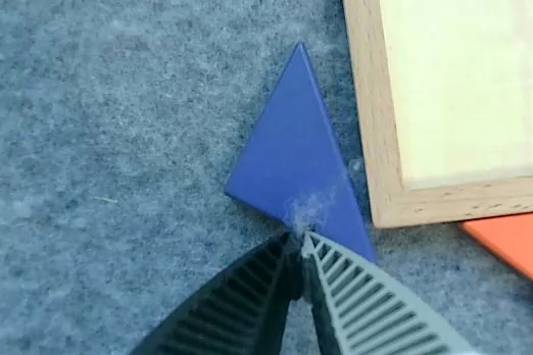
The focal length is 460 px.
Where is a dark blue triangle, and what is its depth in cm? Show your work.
Pixel: (294, 156)
Edge pixels: (224, 190), (340, 151)
Size in pixels = sqrt((340 - 224)^2 + (190 - 151)^2) = 122 px
Real size ≈ 3.2 cm
Distance = focal length * real size / size in pixels = 460 * 3.2 / 122 = 12.1 cm
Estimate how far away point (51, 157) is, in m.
0.135
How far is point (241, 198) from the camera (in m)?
0.122
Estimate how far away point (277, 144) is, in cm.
12.2
